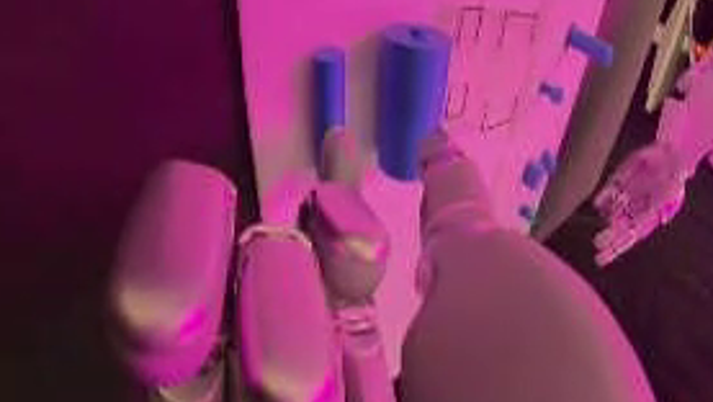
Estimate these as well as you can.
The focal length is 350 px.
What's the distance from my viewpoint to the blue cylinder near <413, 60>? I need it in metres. 0.143
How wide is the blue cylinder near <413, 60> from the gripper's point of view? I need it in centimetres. 3.2
